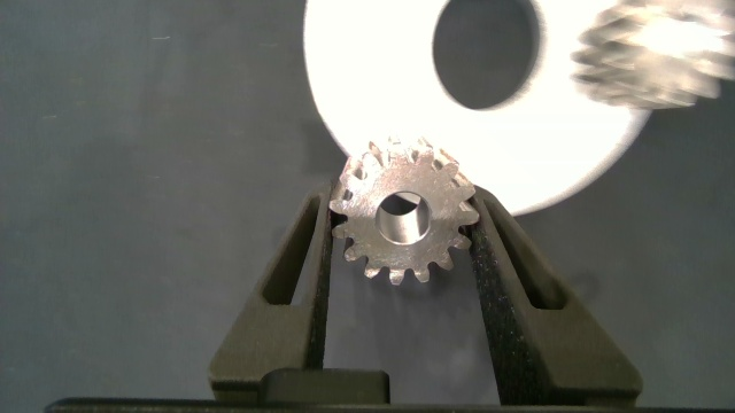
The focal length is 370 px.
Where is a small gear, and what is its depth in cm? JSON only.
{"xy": [386, 176], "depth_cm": 10.2}
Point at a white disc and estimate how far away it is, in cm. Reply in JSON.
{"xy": [534, 145], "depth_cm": 16.0}
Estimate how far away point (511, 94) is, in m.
0.16
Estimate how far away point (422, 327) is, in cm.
18.2
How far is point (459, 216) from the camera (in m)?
0.10
